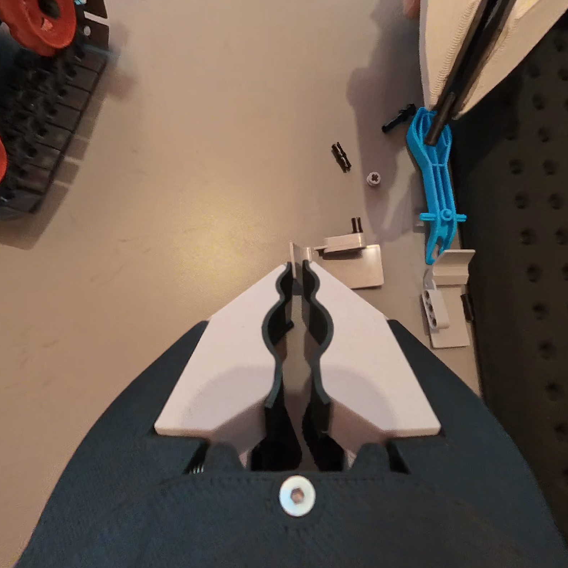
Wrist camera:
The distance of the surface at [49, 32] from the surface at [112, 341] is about 6.0 inches.
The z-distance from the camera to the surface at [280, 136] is 6.9 inches.
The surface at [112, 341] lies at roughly 5.8 inches from the camera.
